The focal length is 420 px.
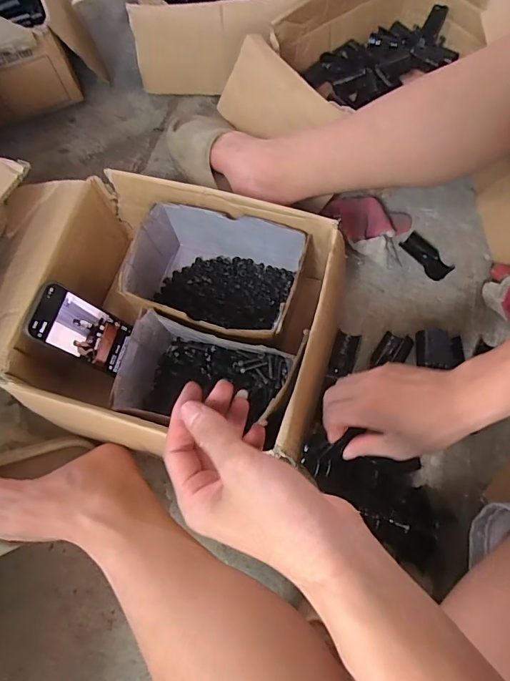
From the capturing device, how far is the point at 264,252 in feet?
1.93

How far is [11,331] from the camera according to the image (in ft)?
1.51

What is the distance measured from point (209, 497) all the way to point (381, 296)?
0.44 meters

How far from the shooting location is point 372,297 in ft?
1.98

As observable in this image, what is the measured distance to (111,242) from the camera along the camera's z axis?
24.18 inches

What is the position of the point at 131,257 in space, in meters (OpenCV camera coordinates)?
(-0.156, -0.104, 0.526)

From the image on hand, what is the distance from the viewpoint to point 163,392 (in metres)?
0.54

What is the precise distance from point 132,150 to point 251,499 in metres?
0.69

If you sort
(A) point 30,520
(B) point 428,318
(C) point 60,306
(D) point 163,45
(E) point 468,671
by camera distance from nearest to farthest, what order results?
1. (E) point 468,671
2. (A) point 30,520
3. (C) point 60,306
4. (B) point 428,318
5. (D) point 163,45

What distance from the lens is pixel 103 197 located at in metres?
0.56

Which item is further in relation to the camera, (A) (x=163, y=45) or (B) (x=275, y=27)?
(A) (x=163, y=45)

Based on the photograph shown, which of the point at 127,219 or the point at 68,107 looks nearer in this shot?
the point at 127,219

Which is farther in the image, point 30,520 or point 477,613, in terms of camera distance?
point 30,520

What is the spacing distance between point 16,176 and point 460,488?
659 millimetres

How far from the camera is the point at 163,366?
0.56 meters

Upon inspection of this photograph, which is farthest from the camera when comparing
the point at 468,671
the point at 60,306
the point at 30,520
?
the point at 60,306

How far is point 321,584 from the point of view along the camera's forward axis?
21.2cm

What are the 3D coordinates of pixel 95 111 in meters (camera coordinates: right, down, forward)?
(-0.296, -0.423, 0.775)

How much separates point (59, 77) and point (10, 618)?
813mm

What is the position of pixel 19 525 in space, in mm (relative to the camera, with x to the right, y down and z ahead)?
(-228, 179, 404)

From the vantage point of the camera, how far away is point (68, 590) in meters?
0.49

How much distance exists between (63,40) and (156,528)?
772 mm

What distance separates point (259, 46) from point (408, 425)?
0.57 metres
